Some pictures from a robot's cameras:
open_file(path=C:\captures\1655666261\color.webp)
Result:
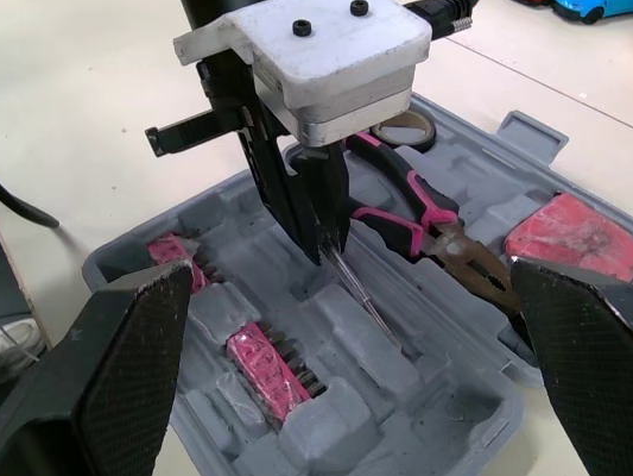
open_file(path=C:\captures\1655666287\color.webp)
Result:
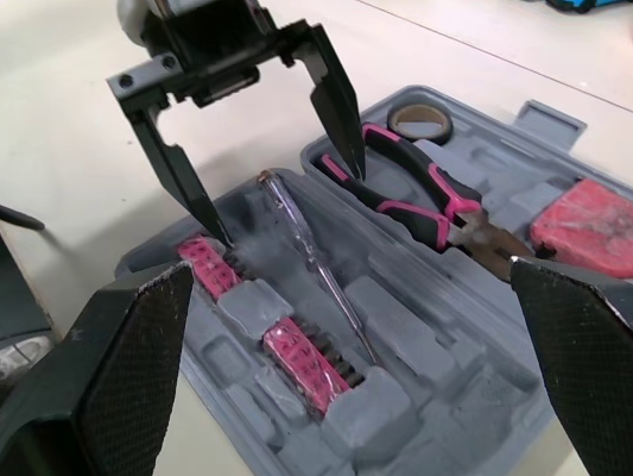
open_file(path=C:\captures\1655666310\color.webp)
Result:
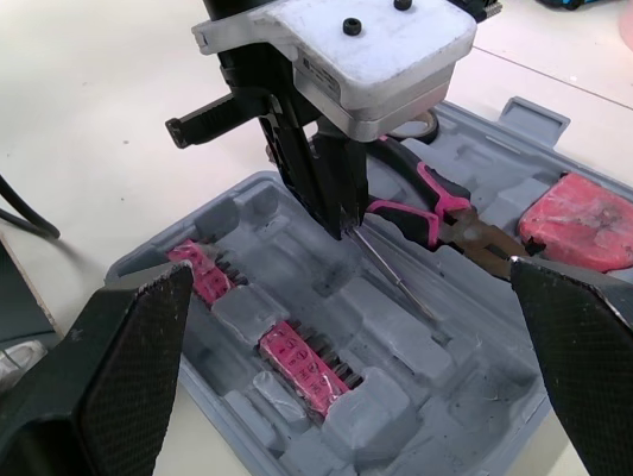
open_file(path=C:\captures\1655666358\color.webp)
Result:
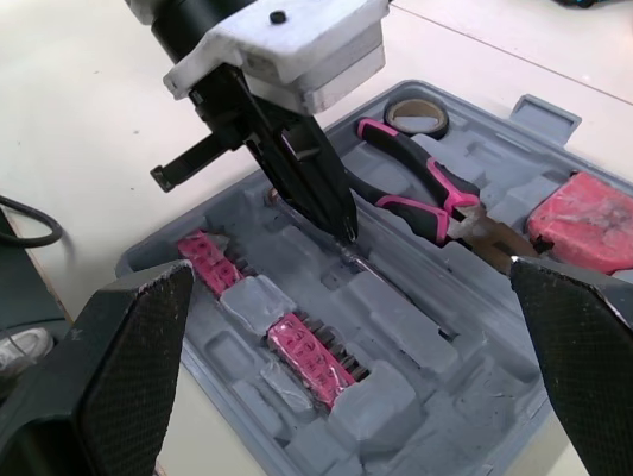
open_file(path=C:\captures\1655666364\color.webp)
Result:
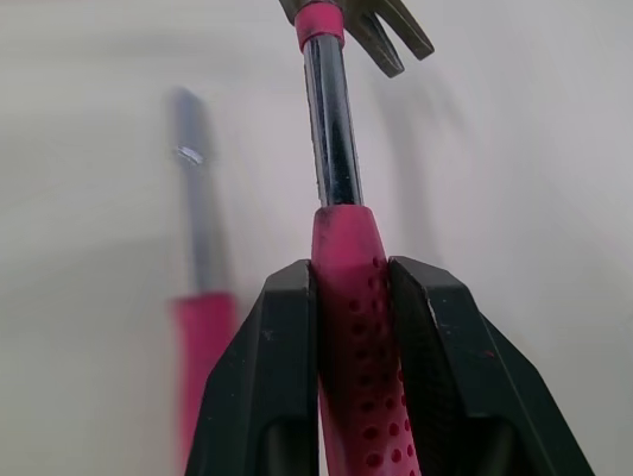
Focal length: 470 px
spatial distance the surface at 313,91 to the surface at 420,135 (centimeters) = 7.6
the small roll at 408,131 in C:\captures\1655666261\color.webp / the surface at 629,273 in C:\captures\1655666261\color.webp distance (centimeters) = 15.9
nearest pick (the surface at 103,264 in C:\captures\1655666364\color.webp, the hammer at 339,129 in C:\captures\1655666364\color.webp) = hammer at 339,129 in C:\captures\1655666364\color.webp
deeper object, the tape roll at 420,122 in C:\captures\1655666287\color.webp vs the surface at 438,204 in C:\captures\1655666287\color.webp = tape roll at 420,122 in C:\captures\1655666287\color.webp
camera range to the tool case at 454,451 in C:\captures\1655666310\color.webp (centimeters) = 18.7
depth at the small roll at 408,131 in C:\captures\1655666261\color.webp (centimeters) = 32.4
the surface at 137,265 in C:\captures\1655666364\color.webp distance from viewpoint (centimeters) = 13.6
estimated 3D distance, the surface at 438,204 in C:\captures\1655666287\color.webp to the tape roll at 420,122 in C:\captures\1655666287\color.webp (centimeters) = 8.6
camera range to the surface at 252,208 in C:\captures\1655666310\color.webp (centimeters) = 28.1
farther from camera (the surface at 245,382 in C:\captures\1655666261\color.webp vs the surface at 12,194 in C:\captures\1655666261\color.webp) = surface at 12,194 in C:\captures\1655666261\color.webp
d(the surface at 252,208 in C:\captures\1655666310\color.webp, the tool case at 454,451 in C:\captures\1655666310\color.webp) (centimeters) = 16.8
